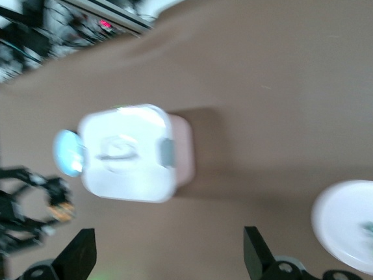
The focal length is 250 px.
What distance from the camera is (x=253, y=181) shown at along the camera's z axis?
636 mm

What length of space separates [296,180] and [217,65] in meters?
0.352

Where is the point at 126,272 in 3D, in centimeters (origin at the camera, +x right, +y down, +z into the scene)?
(-22.0, 48.5, 91.2)

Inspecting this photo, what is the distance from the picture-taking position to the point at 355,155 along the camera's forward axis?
51.3 centimetres

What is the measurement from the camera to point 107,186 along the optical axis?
2.314 feet

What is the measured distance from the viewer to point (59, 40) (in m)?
1.057

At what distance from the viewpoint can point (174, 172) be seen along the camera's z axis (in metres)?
0.587

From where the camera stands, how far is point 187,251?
2.486 feet

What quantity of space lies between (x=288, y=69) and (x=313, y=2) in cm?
14.6

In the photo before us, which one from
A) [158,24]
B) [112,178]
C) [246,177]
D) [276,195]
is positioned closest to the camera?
[276,195]

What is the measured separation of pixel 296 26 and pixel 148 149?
0.441 m

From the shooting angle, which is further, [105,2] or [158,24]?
[158,24]

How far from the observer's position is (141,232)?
0.860m

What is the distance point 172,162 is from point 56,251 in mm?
947

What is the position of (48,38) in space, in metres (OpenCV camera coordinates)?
(-0.613, -0.453, 1.106)

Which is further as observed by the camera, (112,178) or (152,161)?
(112,178)

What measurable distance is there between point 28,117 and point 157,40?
34.57 inches

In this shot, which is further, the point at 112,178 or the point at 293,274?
the point at 112,178

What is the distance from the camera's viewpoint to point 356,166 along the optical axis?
0.513 m

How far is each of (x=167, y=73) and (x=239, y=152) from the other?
1.059ft

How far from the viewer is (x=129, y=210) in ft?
2.913

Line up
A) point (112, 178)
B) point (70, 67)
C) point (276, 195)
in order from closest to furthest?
point (276, 195), point (112, 178), point (70, 67)

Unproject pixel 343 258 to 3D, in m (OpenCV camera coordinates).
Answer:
(0.330, 0.250, 0.523)
